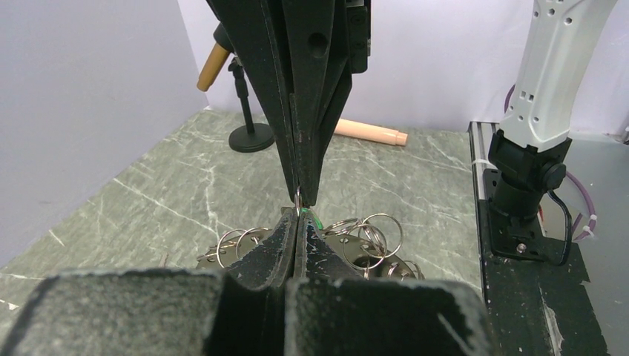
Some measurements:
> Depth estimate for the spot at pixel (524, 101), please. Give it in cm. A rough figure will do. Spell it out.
Thirty-eight centimetres
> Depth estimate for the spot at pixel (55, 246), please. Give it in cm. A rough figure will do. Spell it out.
Fifty-three centimetres
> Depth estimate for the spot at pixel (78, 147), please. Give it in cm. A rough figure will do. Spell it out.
Sixty centimetres
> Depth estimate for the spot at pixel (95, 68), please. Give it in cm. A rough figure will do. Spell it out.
Sixty centimetres
